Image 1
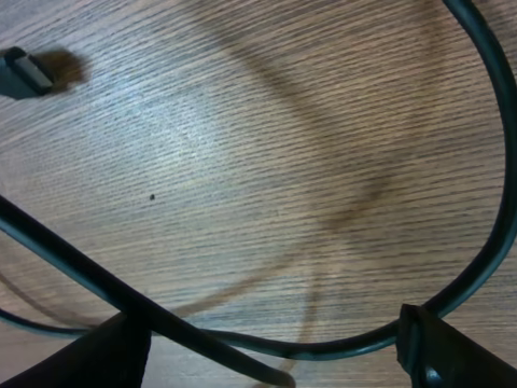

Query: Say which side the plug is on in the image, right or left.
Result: left
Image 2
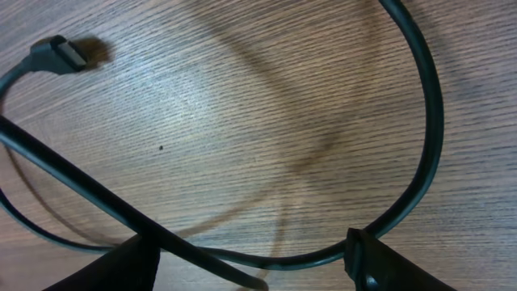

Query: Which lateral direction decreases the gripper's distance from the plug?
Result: left
